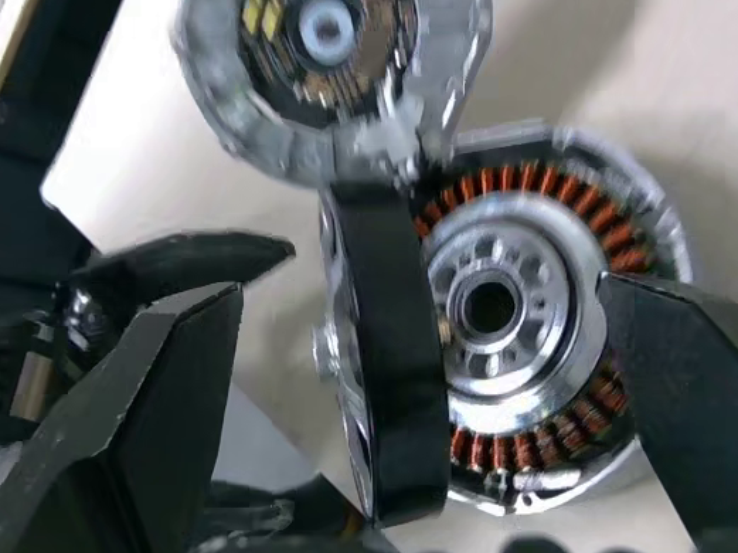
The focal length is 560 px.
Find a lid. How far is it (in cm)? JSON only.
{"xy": [336, 21], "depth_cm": 15.4}
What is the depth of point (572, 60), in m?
0.179
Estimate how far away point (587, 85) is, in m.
0.174
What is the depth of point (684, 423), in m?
0.078
